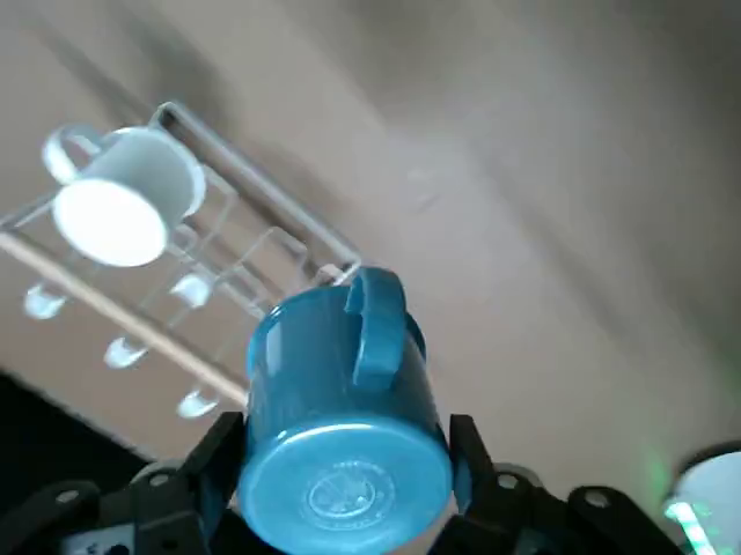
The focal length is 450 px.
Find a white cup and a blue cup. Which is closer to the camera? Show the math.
White cup: pixel (119, 205), depth ≈ 28.0 cm
Blue cup: pixel (345, 474), depth ≈ 12.6 cm
Compare the depths: 12.6 < 28.0
Closer to the camera: blue cup
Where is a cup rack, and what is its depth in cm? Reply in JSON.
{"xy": [325, 260], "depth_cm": 46.6}
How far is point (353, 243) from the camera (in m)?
0.452
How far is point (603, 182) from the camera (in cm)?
38.9
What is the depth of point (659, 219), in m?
0.400
